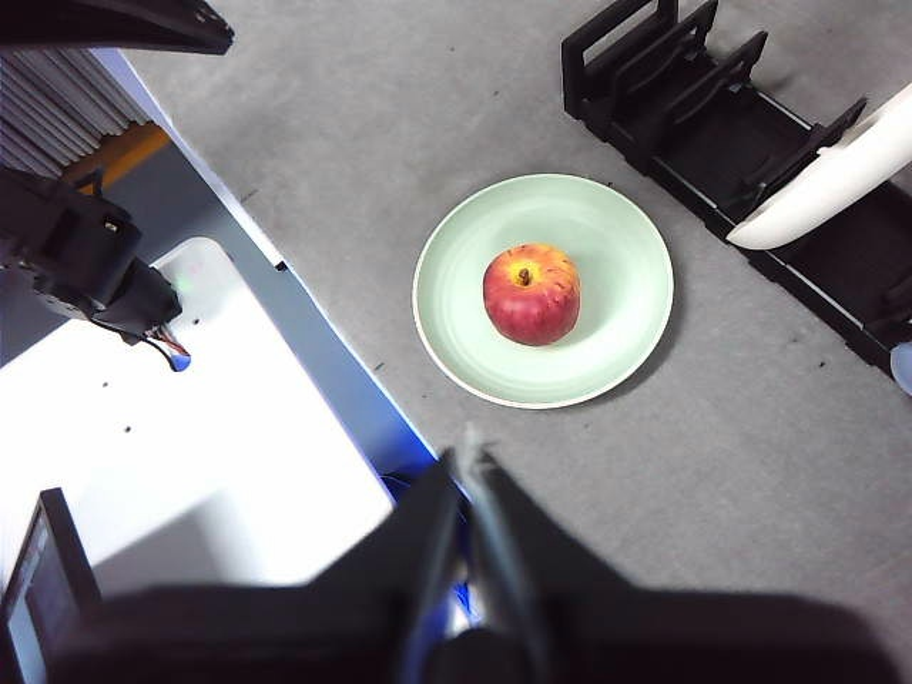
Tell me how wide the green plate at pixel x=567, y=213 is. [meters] 0.198 meters
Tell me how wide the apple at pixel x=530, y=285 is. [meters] 0.068 meters
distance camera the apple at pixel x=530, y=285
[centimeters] 44.9 centimeters
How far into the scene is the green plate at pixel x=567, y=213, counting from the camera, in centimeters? 53.1 centimeters
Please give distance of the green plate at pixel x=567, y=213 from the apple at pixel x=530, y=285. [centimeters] 11.3 centimeters
